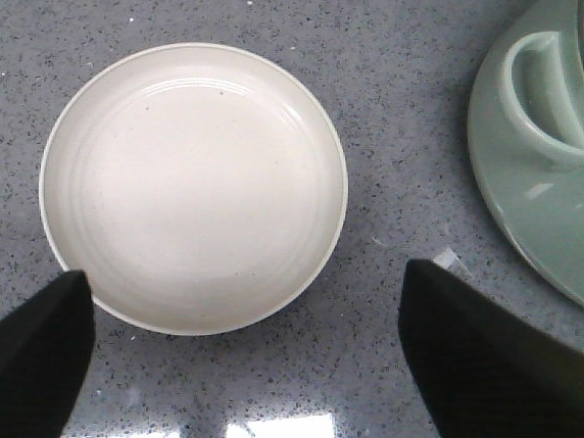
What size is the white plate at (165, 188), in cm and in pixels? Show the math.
Actual size ~ 19.5 cm
Endpoints: (40, 188), (346, 188)
Apparent size = 346 - 40 = 306 px
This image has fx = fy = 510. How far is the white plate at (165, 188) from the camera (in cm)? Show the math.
Distance = focal length * actual size / apparent size = 510 * 19.5 / 306 = 32.5 cm
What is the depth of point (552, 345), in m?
0.082
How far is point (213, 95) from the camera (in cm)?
37.0
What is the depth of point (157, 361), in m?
0.315
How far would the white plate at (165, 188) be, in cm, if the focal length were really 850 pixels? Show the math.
Distance = focal length * actual size / apparent size = 850 * 19.5 / 306 = 54.2 cm
